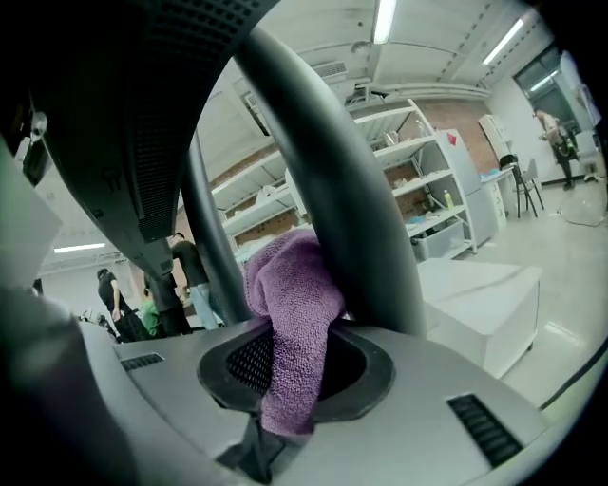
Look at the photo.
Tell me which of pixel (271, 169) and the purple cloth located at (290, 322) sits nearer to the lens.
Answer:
The purple cloth located at (290, 322)
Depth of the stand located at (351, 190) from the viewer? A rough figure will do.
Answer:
About 78mm
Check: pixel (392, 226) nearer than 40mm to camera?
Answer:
No
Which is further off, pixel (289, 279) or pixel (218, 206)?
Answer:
Pixel (218, 206)
